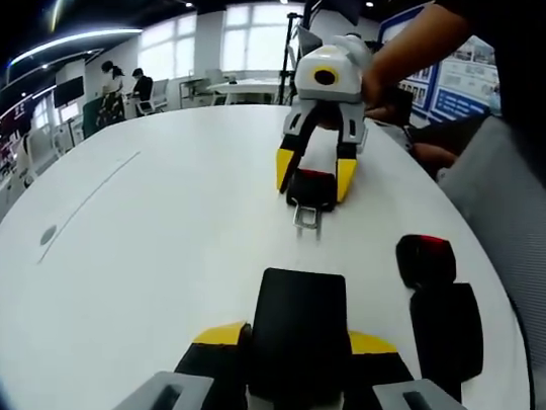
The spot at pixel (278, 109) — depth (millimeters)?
I'd say 649mm.
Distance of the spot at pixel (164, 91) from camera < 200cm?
no
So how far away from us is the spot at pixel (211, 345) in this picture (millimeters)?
It's about 77mm away.
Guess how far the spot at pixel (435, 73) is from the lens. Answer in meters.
It's 1.605m away.
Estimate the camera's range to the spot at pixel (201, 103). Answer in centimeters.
Somewhere near 425.6cm.
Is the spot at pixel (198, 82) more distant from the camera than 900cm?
no
